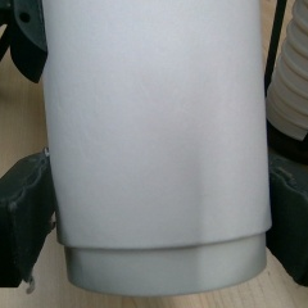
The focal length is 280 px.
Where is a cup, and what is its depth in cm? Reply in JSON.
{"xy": [157, 143], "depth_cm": 6.6}
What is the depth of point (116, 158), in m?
0.068
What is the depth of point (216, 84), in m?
0.068
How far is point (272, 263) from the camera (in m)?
0.184
